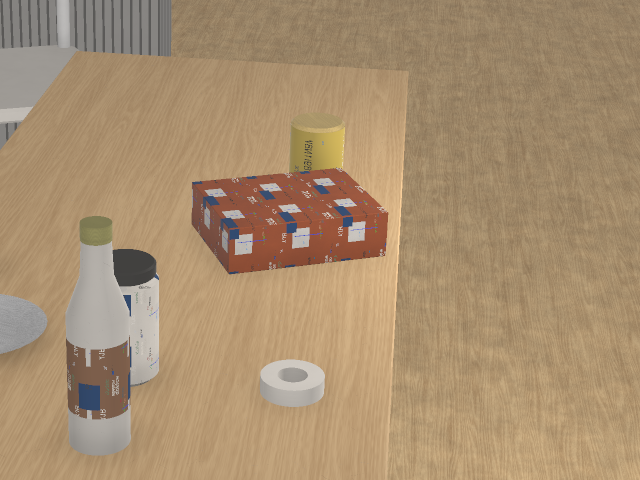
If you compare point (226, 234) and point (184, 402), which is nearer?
point (184, 402)

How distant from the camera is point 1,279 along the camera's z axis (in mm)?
1800

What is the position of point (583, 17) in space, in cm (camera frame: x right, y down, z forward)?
(97.5, -82.3, 557.6)

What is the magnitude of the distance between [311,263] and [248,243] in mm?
91

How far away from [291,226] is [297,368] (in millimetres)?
297

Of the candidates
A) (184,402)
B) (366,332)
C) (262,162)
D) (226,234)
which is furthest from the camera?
(262,162)

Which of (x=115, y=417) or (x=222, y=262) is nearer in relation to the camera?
(x=115, y=417)

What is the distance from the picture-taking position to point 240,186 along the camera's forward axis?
1943 millimetres

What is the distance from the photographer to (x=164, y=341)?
65.81 inches

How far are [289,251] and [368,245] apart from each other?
10.6 cm

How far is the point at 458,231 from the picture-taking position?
3668 millimetres

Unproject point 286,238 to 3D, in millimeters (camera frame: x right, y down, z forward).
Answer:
(-41, -2, 1848)

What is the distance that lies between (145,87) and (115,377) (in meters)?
1.144

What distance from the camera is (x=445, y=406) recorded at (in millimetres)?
2881

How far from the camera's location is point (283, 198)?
1912 millimetres

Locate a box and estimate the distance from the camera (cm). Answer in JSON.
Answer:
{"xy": [288, 220], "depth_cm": 184.7}

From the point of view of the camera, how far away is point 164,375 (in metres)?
1.601

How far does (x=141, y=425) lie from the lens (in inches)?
59.23
